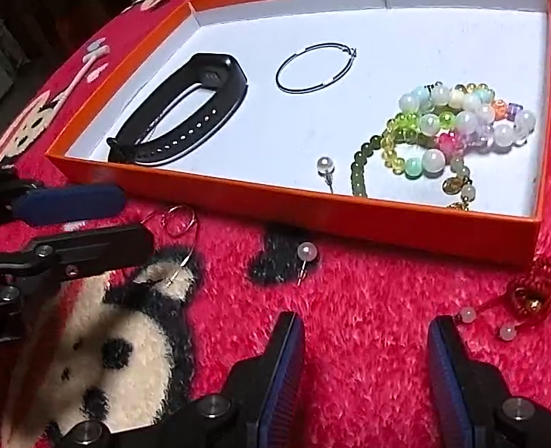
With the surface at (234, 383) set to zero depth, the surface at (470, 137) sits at 7.1 cm.
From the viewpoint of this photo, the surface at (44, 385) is 19.3 cm away.
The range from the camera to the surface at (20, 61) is 382.9 cm.
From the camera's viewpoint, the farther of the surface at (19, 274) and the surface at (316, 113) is the surface at (316, 113).
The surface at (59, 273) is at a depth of 14.7 cm.
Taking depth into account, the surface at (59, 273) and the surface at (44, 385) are 9.0 cm apart.
